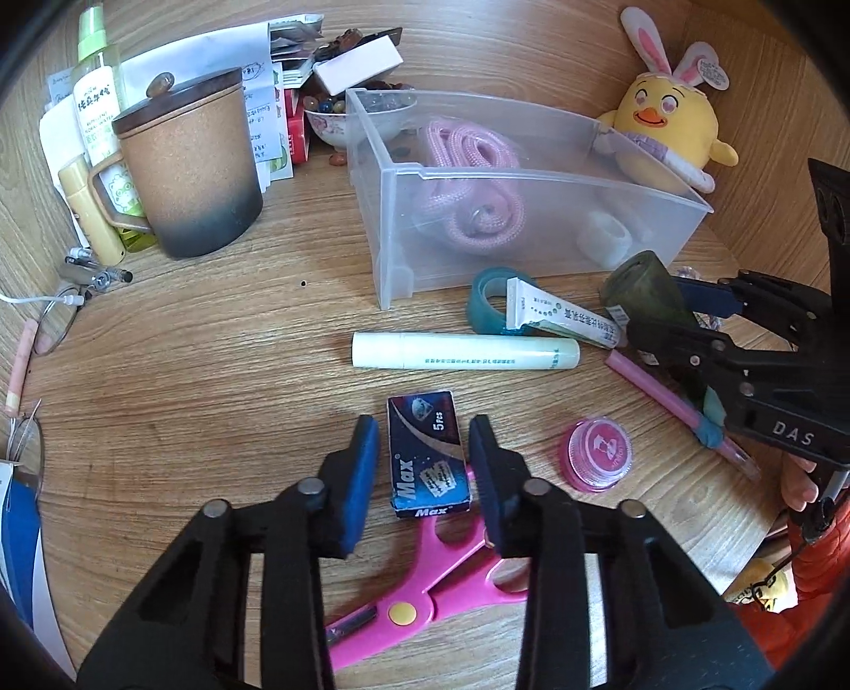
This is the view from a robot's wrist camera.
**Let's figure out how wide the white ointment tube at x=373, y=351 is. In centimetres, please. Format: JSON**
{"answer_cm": 1.5}

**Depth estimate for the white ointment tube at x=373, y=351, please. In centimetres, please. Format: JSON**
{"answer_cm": 13.7}

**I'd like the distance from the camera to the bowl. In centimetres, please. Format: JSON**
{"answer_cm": 22.7}

